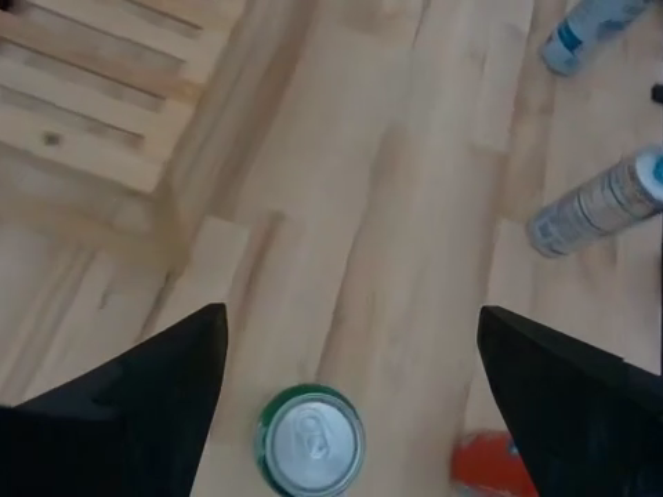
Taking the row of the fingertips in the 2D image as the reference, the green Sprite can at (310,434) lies below it.
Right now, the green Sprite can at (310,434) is 6.2 inches from the gripper tips.
